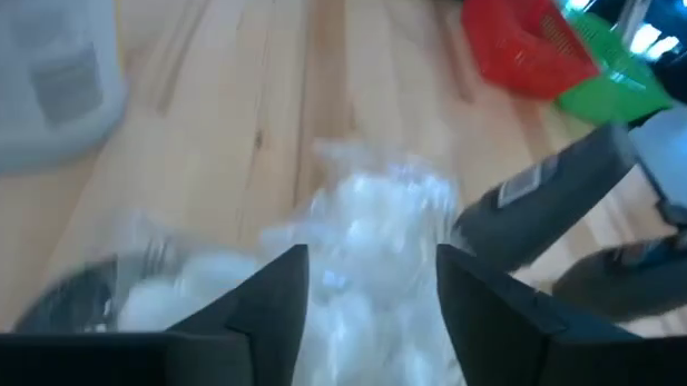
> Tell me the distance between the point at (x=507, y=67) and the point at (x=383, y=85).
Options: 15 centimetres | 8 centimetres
15 centimetres
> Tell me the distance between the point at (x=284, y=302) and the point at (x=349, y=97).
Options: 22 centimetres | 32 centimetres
22 centimetres
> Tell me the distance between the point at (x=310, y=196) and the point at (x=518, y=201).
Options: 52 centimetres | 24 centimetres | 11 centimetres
11 centimetres
